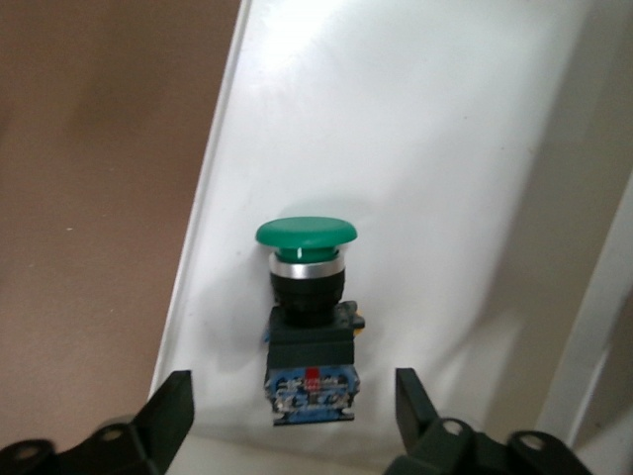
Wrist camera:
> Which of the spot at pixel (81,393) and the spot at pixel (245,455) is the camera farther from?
The spot at pixel (81,393)
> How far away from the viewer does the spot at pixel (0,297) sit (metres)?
0.248m
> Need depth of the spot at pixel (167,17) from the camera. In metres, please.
0.224m
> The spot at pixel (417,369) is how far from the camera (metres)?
0.183m
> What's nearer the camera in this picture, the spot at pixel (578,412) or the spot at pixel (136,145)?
The spot at pixel (578,412)
